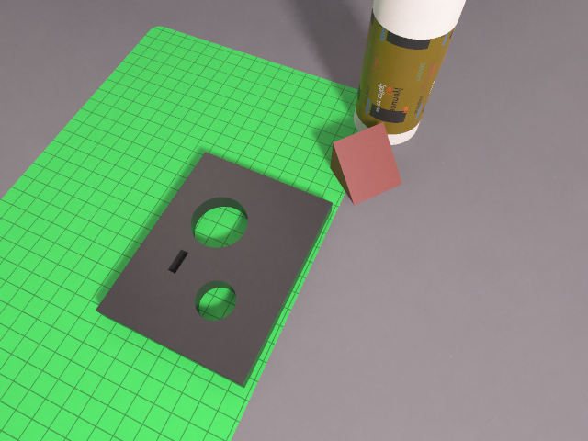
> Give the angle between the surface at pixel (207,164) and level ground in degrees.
0
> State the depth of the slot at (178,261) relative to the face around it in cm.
1.0
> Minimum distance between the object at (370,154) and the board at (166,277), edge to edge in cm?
2.0
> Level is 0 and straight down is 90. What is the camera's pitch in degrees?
62
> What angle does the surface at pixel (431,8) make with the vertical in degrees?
24
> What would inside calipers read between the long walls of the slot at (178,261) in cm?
0.7
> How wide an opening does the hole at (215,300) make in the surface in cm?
3.0
